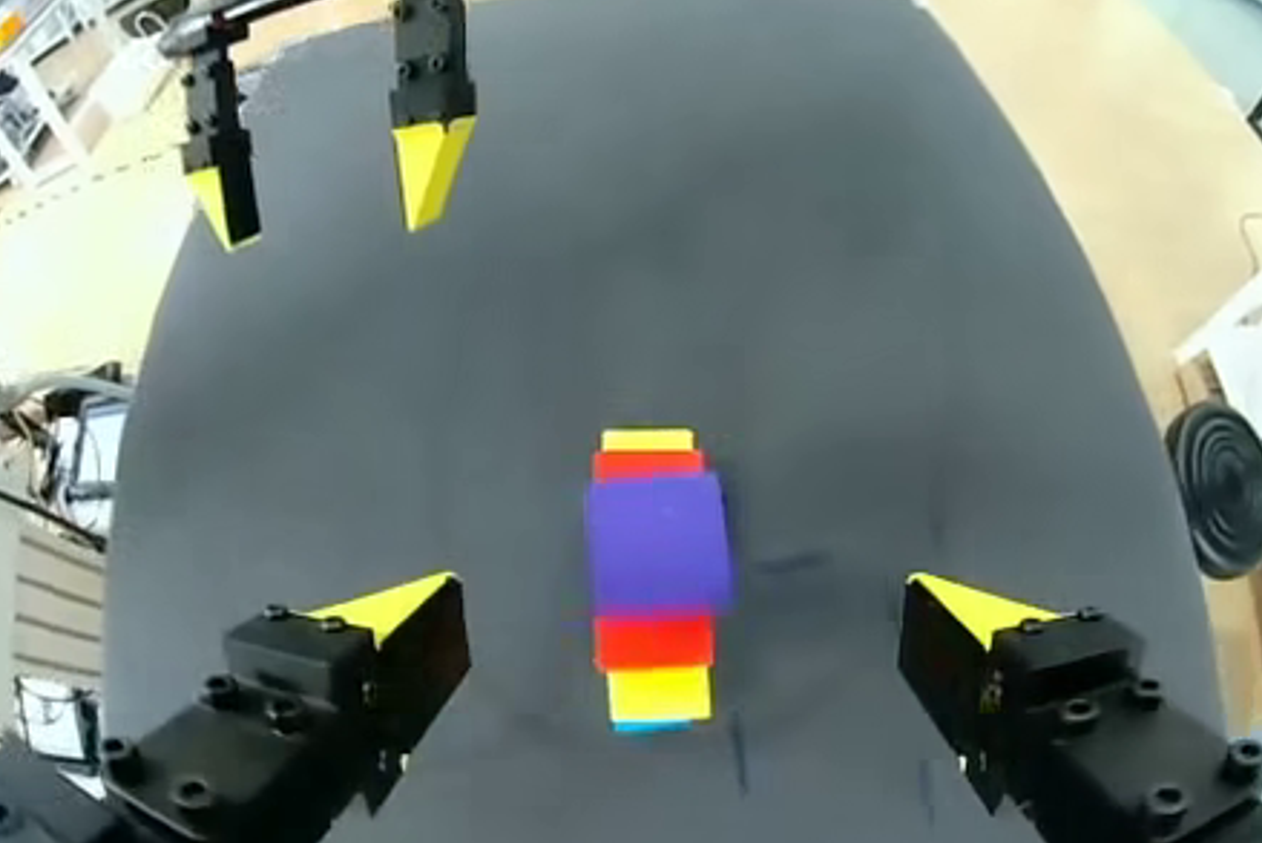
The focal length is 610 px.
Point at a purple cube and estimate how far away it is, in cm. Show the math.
Position in the image: (651, 527)
Endpoints: (591, 551), (726, 541)
Size in the image = sqrt((726 - 591)^2 + (551 - 541)^2) = 135 px
True size: about 3.6 cm
Distance = focal length * true size / size in the image = 610 * 3.6 / 135 = 16.3 cm
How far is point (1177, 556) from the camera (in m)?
0.273
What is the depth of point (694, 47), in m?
0.448
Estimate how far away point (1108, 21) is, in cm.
225.0
